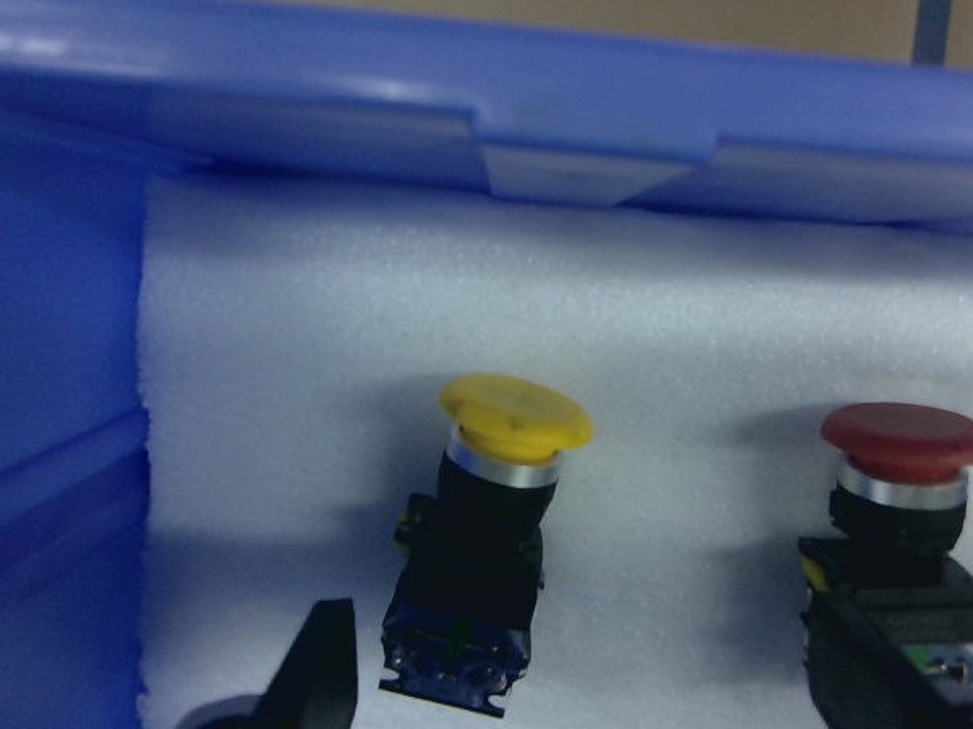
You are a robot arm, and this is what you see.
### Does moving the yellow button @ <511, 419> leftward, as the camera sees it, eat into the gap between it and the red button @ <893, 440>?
No.

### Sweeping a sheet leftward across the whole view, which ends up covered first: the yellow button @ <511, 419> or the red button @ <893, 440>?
The red button.

